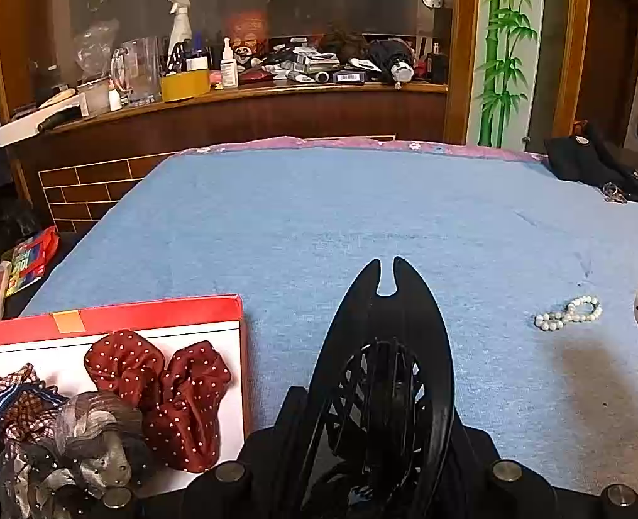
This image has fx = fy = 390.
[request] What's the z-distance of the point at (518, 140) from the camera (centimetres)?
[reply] 89
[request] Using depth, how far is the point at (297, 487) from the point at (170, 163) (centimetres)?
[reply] 61
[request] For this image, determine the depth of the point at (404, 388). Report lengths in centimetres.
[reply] 10
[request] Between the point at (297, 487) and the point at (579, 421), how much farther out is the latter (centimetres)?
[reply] 10
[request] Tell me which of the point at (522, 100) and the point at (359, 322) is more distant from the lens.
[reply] point at (522, 100)
